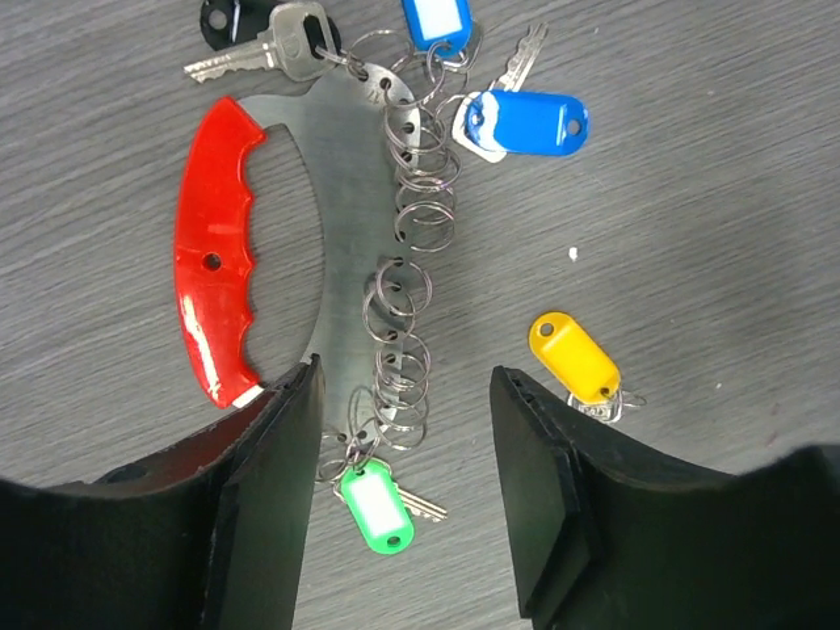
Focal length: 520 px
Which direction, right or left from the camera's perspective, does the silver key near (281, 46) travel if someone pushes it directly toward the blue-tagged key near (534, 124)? Right.
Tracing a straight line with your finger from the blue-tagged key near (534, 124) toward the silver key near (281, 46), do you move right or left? Left.
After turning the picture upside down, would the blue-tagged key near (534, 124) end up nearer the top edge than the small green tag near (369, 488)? No.
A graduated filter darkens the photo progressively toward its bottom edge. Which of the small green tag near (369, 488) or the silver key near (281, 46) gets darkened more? The small green tag.
